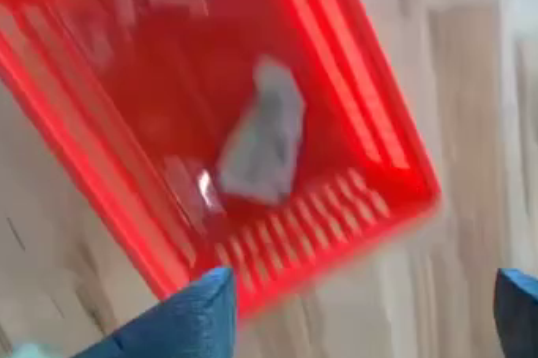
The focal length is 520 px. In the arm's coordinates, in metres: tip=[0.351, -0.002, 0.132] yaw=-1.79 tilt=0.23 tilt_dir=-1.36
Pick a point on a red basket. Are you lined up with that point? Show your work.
Red basket: pixel (123, 10)
Going straight down, the gripper lands at: (286, 166)
Gap right in the image ≈ -0.065 m
Gap up in the image ≈ 0.066 m
Image right, in the arm's axes = (cos(yaw), sin(yaw)) = (cos(-1.79), sin(-1.79)) = (-0.217, -0.976)
Image up, in the arm's axes = (-sin(yaw), cos(yaw)) = (0.976, -0.217)
Move = gap right × image right + gap up × image up = -0.065 × (-0.217, -0.976) + 0.066 × (0.976, -0.217) = (0.079, 0.049) m
Goal = tip + move = (0.351, -0.002) + (0.079, 0.049) = (0.430, 0.047) m
Length of the move = √(0.079² + 0.049²) = 0.093 m
Lined up (within 0.02 m)? 0.093 ≥ 0.02, so no
